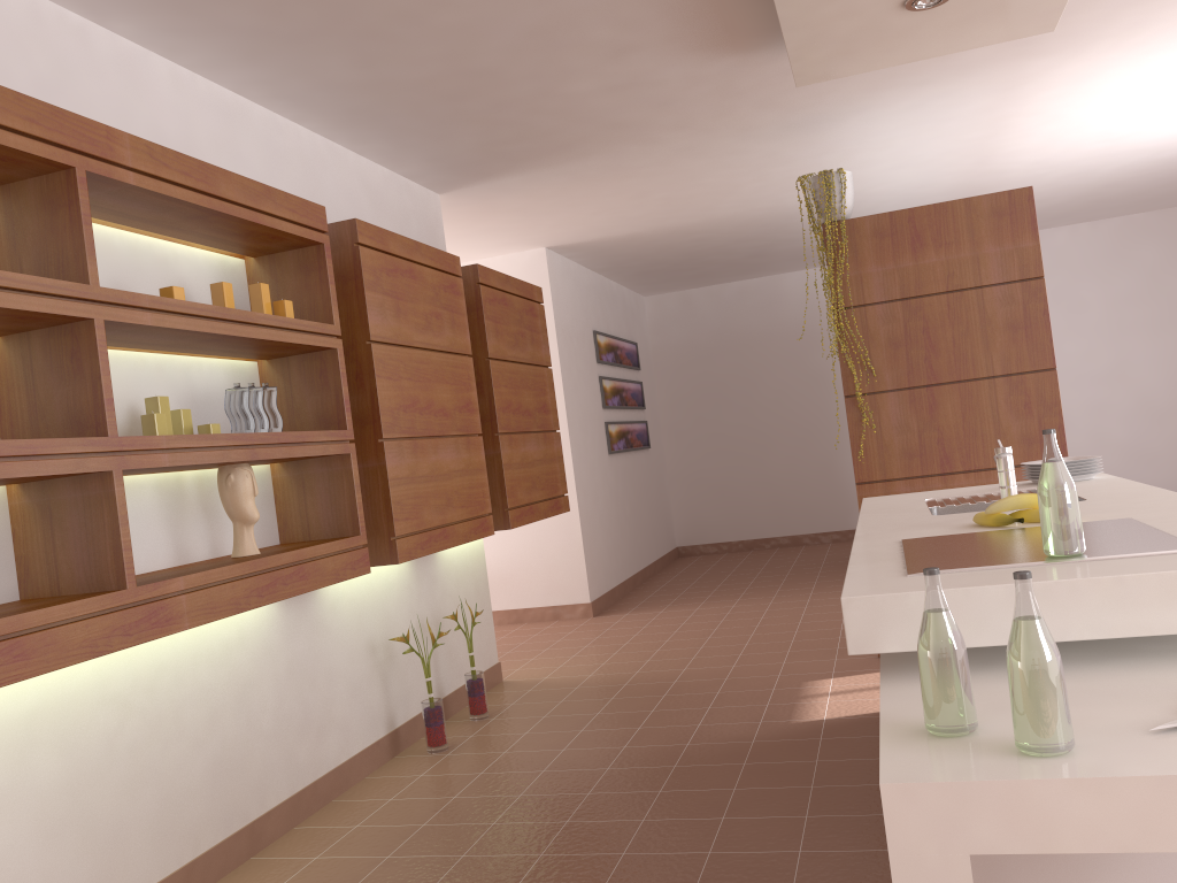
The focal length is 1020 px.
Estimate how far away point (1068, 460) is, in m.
3.441
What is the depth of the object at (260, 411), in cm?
305.4
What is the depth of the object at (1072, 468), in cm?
345.1
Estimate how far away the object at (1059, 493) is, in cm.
185.8
